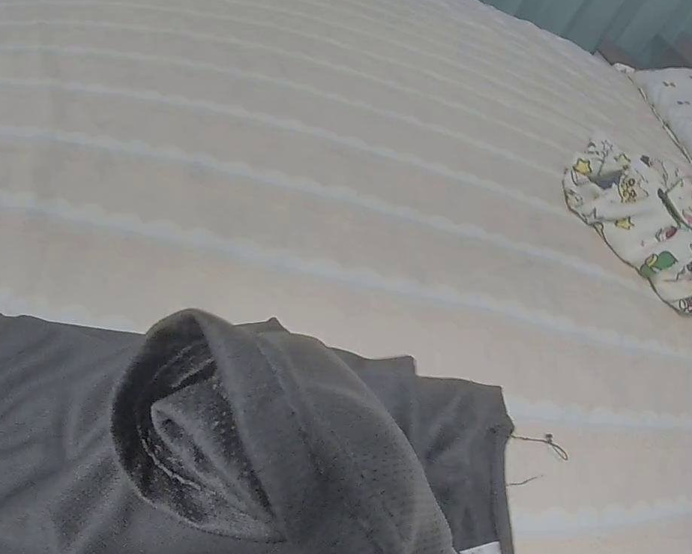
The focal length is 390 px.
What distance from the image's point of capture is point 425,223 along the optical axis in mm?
319

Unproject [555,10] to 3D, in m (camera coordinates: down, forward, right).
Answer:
(-1.041, 1.217, 0.740)

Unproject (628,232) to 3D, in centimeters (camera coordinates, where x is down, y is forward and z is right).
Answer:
(-6.0, 36.9, 31.1)

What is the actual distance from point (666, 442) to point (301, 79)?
20.01 inches

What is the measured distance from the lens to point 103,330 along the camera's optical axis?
0.207m

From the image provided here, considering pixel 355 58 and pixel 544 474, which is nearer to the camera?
pixel 544 474

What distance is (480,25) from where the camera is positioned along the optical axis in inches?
31.03

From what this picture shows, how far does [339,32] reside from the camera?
0.533 m

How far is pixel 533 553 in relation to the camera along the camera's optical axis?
175 millimetres

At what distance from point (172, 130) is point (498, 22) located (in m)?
0.933

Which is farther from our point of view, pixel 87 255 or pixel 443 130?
pixel 443 130

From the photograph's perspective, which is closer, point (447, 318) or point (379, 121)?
point (447, 318)

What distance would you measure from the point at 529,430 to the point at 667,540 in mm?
155

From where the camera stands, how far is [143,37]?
0.420 meters

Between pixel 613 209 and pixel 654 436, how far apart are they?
0.249 metres

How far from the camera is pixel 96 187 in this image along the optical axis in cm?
26.9

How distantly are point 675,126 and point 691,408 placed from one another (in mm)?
928

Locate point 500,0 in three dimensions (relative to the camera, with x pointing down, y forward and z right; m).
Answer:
(-1.039, 1.228, 0.523)

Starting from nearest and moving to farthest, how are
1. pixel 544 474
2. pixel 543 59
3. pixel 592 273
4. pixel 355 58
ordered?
1. pixel 544 474
2. pixel 592 273
3. pixel 355 58
4. pixel 543 59

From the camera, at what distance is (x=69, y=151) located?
0.287 metres

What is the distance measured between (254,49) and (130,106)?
180 mm

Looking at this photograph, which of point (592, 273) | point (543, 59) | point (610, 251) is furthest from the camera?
point (543, 59)

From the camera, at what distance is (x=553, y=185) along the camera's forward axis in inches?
16.59
